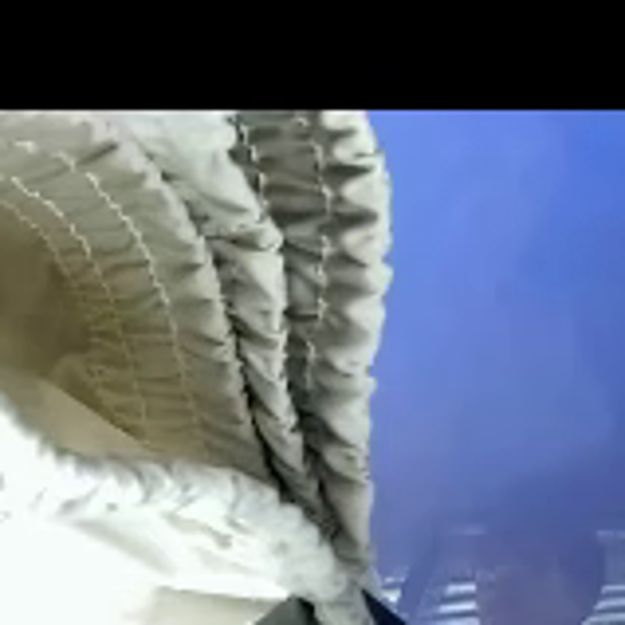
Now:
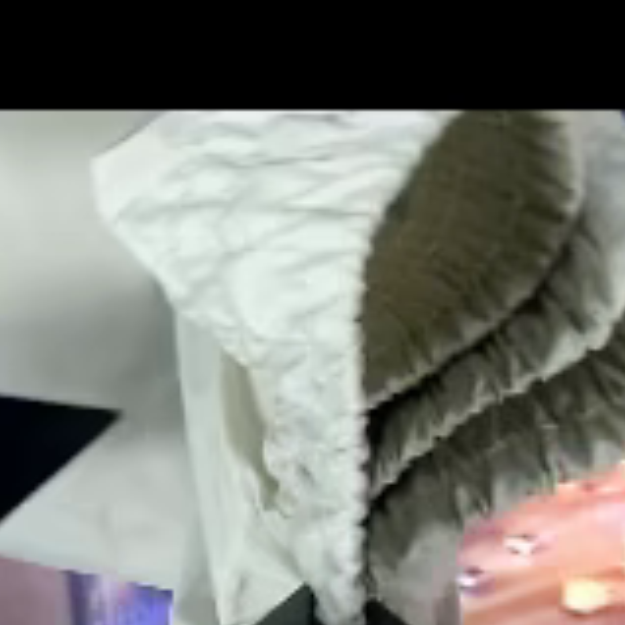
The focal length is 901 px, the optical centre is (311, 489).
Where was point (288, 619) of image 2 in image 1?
on the gripper
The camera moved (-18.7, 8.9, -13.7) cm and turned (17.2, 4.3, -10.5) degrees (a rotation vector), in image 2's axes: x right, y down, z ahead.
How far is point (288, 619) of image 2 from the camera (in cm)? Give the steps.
Match in image 1: it moves with the camera, so can't triangulate
Depth ≈ 14.5 cm
